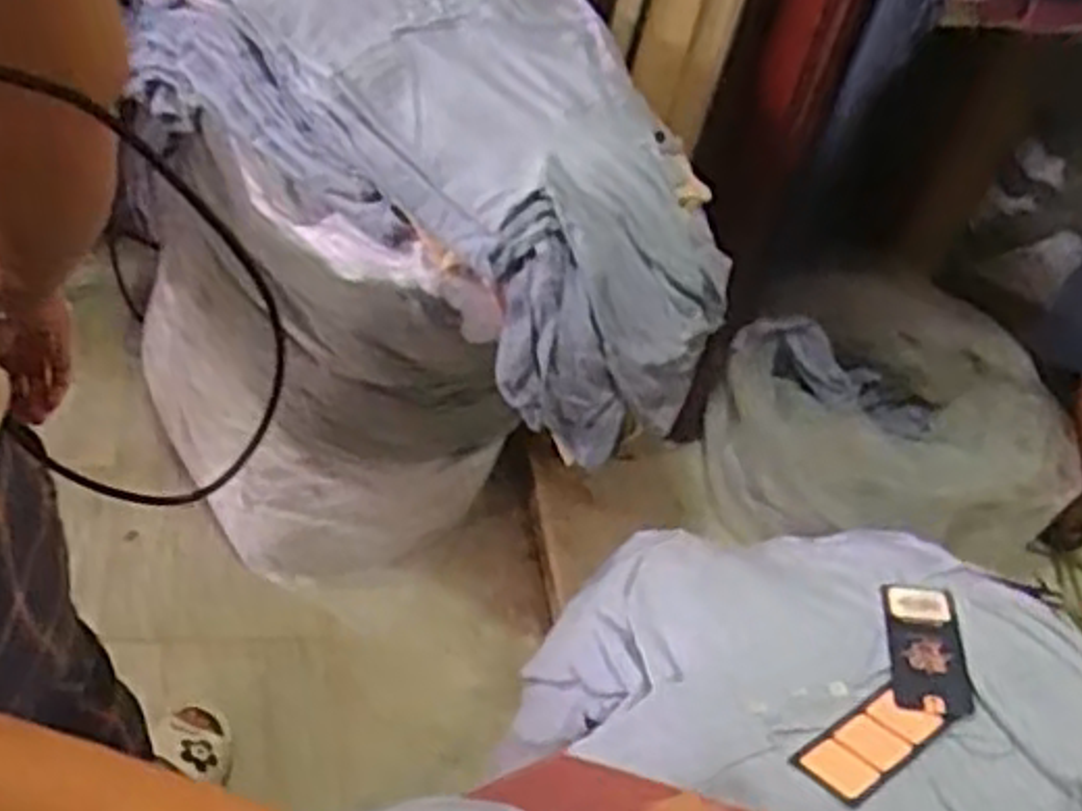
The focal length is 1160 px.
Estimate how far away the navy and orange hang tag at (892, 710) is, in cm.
69.0
